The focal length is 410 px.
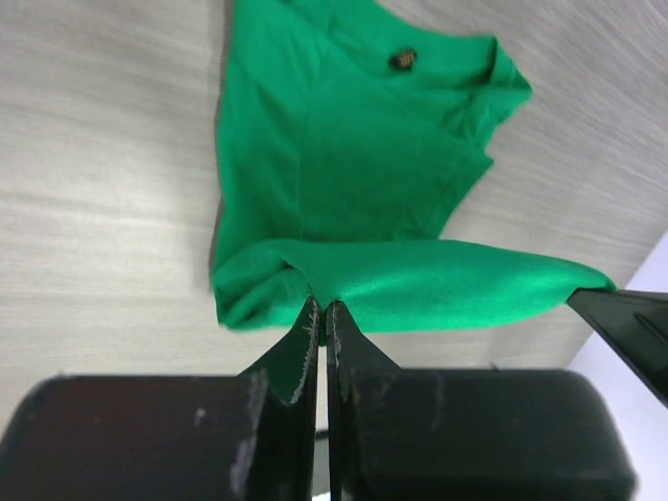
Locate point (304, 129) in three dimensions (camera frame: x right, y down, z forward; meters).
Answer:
(-0.020, -0.080, 0.266)

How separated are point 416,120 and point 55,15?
22.2 cm

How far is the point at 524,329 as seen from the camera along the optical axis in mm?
568

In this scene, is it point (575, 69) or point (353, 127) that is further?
point (575, 69)

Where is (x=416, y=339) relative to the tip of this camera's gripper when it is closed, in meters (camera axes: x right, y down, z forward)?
(0.095, 0.079, 0.307)

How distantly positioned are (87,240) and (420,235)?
0.819 ft

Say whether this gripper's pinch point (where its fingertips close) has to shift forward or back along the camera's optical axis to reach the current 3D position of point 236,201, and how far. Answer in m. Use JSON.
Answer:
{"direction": "forward", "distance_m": 0.116}

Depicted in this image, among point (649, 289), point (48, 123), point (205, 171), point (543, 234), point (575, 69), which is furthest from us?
point (649, 289)

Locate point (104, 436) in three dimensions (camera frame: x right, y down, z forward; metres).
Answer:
(-0.017, 0.014, 0.030)

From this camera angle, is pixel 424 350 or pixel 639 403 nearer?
pixel 424 350

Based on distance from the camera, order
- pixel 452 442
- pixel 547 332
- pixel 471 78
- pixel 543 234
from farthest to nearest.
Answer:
1. pixel 547 332
2. pixel 543 234
3. pixel 471 78
4. pixel 452 442

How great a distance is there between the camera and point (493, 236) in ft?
1.389

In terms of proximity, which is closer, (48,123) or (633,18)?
(48,123)

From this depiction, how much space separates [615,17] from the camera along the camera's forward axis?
34.7cm

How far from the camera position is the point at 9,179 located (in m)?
0.208

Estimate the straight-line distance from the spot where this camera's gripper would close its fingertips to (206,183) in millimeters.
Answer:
146

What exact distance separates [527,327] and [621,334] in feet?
1.112

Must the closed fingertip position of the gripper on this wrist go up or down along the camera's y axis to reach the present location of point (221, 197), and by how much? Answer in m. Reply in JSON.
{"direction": "up", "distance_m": 0.054}

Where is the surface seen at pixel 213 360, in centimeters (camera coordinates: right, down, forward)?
(-9.9, 8.8, 33.4)

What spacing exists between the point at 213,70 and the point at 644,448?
85.3 cm

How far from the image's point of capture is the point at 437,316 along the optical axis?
0.629 feet

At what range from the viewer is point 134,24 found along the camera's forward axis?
0.653 ft

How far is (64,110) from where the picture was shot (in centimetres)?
20.4

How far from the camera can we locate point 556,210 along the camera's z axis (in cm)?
45.3

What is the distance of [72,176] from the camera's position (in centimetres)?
22.0

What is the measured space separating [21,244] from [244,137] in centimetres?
13.9

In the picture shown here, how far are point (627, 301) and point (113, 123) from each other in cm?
31.2
